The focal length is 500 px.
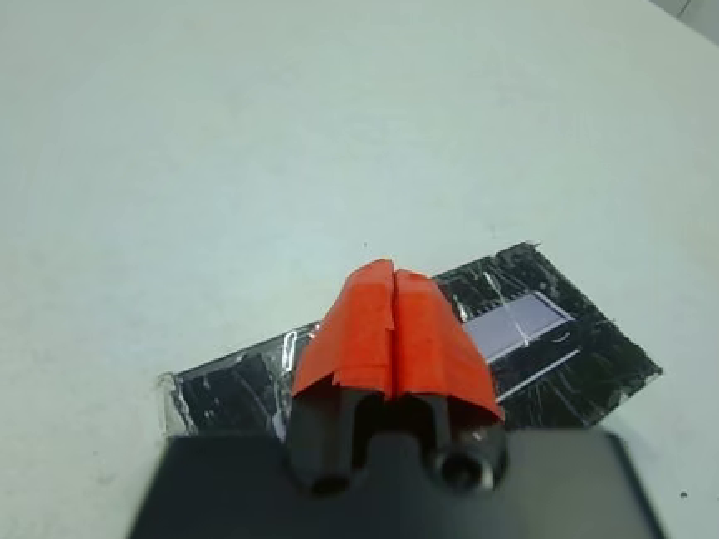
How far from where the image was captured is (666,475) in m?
0.137

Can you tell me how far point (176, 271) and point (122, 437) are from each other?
0.050m

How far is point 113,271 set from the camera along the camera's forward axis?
138 millimetres

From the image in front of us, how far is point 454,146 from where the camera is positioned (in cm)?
24.0

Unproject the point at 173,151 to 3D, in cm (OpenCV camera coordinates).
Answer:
(-6.2, -3.9, 17.9)

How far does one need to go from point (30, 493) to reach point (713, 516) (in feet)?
0.563

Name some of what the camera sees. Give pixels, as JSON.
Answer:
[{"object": "lid", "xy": [558, 344]}]

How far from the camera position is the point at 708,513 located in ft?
0.431

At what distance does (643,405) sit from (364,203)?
0.392 ft

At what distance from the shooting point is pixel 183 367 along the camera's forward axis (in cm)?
12.3

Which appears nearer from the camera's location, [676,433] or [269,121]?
[676,433]

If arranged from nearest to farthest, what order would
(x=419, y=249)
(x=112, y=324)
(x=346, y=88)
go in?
(x=112, y=324)
(x=419, y=249)
(x=346, y=88)

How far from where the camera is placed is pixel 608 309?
7.29 inches

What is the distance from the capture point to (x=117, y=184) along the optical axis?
6.30 inches

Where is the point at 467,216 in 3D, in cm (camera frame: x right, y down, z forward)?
(4.4, -2.1, 20.2)

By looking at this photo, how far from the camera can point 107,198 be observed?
0.156 metres

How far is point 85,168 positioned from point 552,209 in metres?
0.180

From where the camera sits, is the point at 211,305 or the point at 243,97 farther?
the point at 243,97
